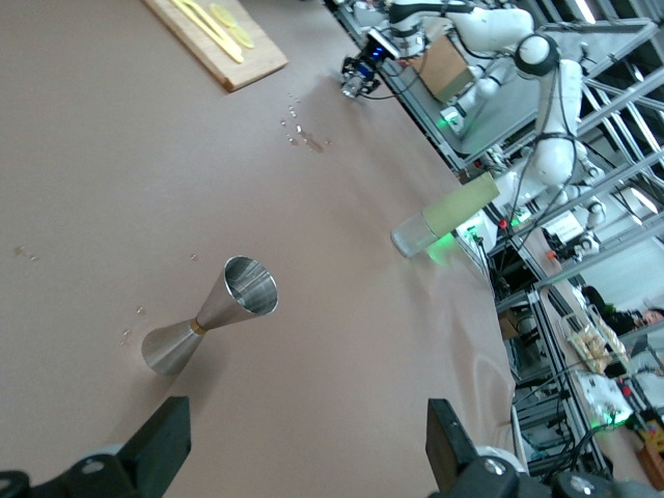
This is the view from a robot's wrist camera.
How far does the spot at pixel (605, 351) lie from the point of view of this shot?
~1962mm

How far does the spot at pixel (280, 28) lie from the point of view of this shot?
~1070mm

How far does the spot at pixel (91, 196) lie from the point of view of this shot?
~359mm

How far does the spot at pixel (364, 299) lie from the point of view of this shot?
~634mm

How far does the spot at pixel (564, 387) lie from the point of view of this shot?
~1530mm

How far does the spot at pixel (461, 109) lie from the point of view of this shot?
~2985mm

